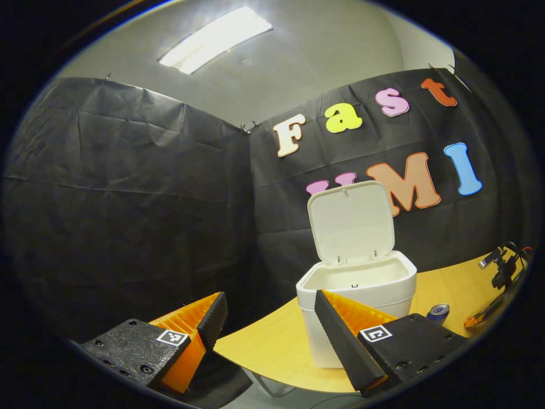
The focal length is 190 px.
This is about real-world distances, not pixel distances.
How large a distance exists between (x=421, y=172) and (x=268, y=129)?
41.11 inches

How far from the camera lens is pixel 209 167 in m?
0.926

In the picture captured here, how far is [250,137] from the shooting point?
1315mm

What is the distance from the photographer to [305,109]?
1035 millimetres

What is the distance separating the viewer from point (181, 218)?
724mm

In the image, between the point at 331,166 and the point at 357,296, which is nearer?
the point at 357,296

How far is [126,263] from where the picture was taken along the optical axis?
45.3 cm

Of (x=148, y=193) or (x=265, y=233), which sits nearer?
(x=148, y=193)

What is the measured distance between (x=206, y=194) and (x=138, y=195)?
0.372 meters

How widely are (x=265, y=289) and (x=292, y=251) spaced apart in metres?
0.418

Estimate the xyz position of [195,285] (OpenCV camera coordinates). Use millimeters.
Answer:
(-354, 425, 700)

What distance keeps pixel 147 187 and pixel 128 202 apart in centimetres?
11.3

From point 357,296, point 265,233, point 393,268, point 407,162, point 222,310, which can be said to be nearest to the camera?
point 222,310

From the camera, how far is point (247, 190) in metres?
1.208

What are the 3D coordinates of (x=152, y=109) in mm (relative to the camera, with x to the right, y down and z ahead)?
(-568, -517, 605)

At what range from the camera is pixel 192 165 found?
81.9 centimetres

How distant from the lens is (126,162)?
0.508 m

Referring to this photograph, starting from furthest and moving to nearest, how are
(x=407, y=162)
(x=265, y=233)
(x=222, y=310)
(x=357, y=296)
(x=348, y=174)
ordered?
(x=265, y=233) > (x=348, y=174) > (x=407, y=162) > (x=357, y=296) > (x=222, y=310)

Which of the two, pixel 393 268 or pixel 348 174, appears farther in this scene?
pixel 348 174

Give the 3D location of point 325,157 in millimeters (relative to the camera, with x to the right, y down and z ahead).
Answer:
(305, -305, 968)

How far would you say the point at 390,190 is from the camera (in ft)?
2.468

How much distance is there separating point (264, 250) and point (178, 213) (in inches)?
28.25

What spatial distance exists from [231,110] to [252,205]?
5.712ft
